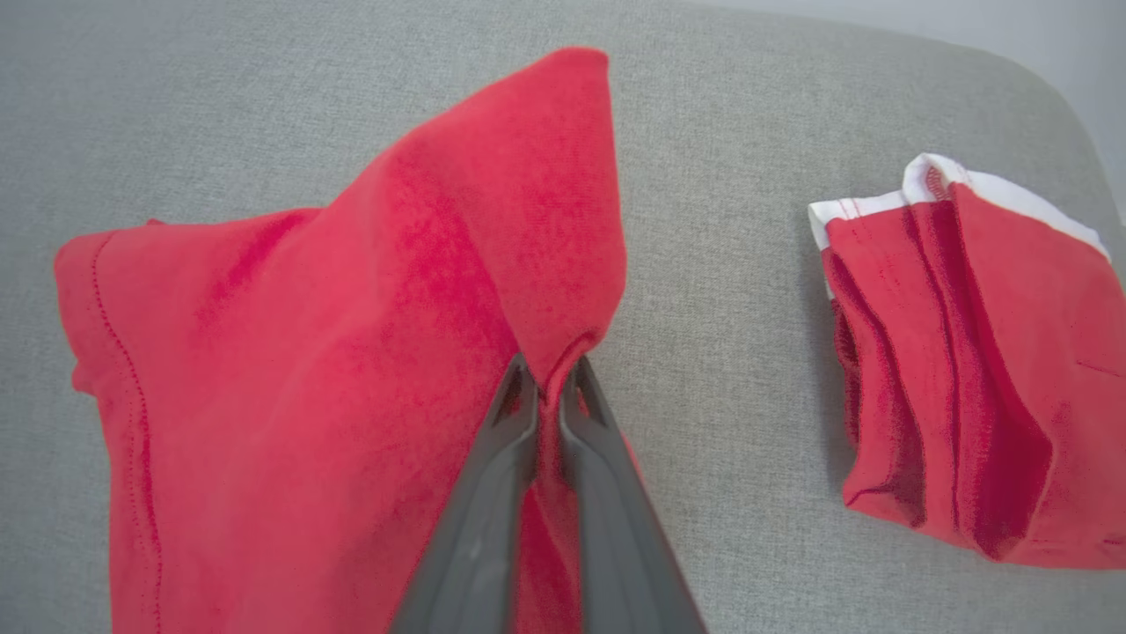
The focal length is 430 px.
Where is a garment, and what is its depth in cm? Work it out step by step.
Position in the image: (975, 289)
Opposite edges: (967, 171), (967, 547)
Size in pixels = 547 - 171 = 376 px
Actual size ≈ 14.2 cm
Depth = focal length · actual size / size in pixels = 430 · 14.2 / 376 = 16.2 cm
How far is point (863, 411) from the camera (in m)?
0.152
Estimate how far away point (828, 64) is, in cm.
25.5
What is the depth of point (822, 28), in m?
0.271
